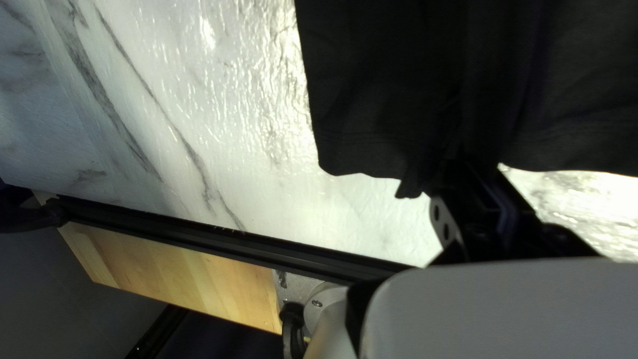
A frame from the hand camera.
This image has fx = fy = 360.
Find which of point (600,274) and point (89,233) lies farther from the camera.
Point (89,233).
How far is point (457,325) to point (461,81)? A rough figure will do.
127 mm.
Checking: how far is point (461,81) from my camera right now? A rough figure will do.
162 mm.
Estimate depth: point (414,129). A rough figure will do.
180 mm.
